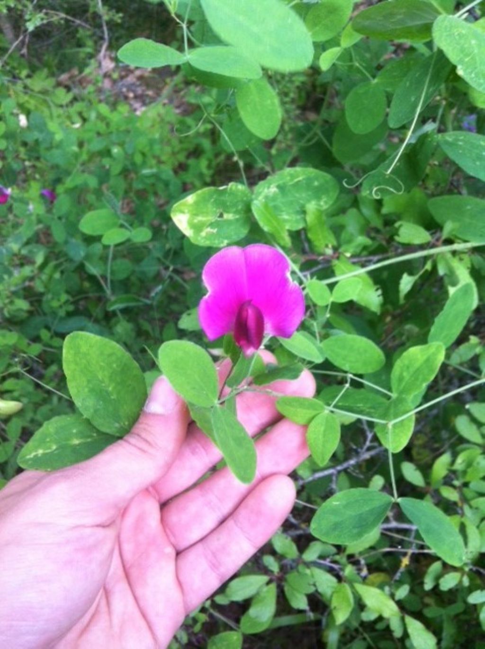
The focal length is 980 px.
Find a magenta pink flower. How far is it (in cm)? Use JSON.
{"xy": [249, 297], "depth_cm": 37.0}
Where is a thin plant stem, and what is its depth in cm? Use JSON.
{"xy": [414, 119], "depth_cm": 36.2}
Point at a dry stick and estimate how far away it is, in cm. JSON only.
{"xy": [342, 466], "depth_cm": 46.0}
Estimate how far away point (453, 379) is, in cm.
52.6
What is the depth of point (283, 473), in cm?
45.6
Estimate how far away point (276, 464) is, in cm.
45.0
